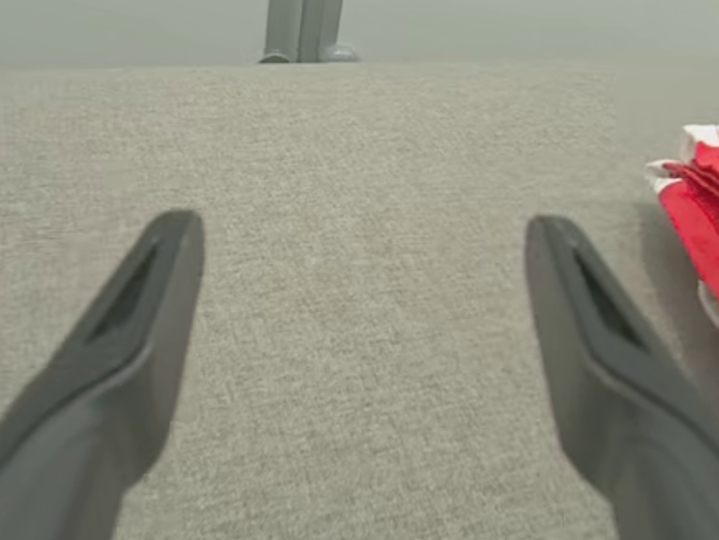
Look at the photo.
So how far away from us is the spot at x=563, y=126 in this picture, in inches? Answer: 15.4
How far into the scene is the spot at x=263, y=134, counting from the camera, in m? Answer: 0.344
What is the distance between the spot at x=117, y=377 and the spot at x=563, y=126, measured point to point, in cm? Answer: 34.5
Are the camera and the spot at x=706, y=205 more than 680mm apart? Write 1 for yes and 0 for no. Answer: 0
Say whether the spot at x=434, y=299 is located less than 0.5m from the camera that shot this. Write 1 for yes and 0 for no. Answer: 1
